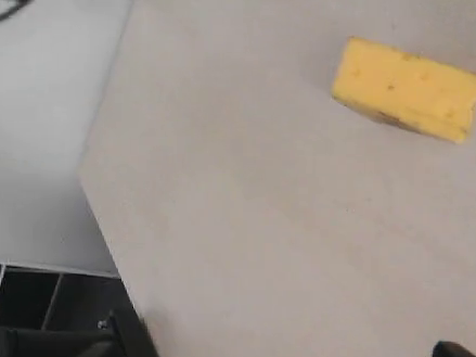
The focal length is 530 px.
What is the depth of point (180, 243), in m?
0.52
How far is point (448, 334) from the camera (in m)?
0.26
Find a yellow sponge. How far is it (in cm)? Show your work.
Pixel: (410, 89)
Edges: (337, 69), (474, 111)
Span in the image = sqrt((474 - 337)**2 + (111 - 69)**2) = 143 px
Physical span ~ 7.5 cm
Distance from the camera = focal length * physical span / span in the image = 530 * 7.5 / 143 = 27.8 cm
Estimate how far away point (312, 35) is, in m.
0.41
